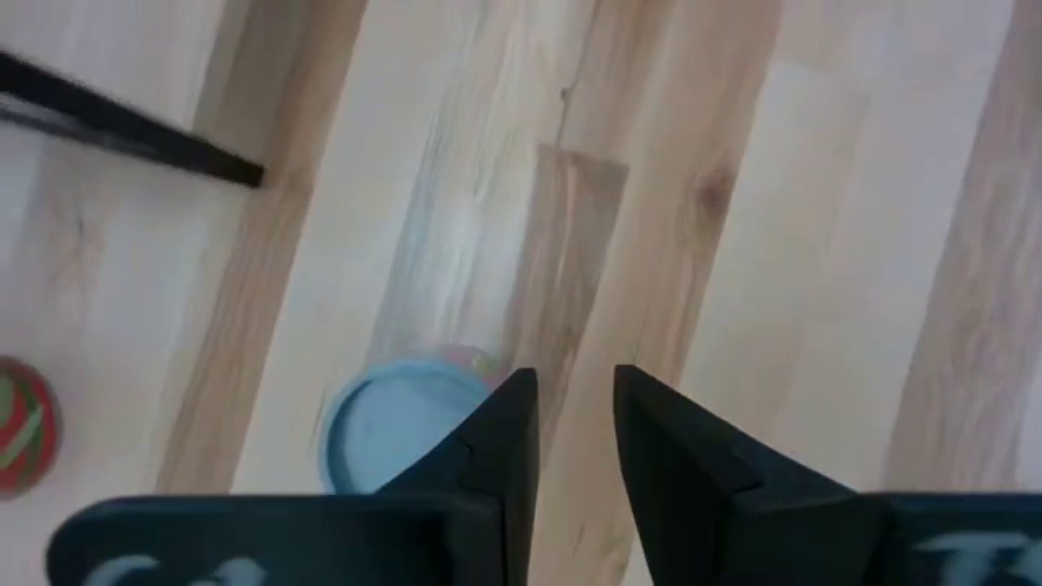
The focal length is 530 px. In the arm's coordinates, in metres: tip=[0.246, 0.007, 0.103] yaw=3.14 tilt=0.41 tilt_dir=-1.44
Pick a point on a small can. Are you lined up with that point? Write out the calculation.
Small can: at (26, 399)
Going straight down, the gripper lands at: (566, 356)
Offset right in the picture ≈ -0.233 m
Offset up in the picture ≈ -0.017 m
Picture right, in the arm's axes = (cos(yaw), sin(yaw)) = (cos(3.14), sin(3.14)) = (-1.000, 0.002)
Picture up, in the arm's axes = (-sin(yaw), cos(yaw)) = (-0.002, -1.000)
Move = offset right × picture right + offset up × picture up = -0.233 × (-1.000, 0.002) + (-0.017) × (-0.002, -1.000) = (0.233, 0.017) m
Goal = tip + move = (0.246, 0.007) + (0.233, 0.017) = (0.479, 0.024) m
Length of the move = √(0.233² + 0.017²) = 0.234 m
Lined up (within 0.02 m)? 0.234 ≥ 0.02, so no
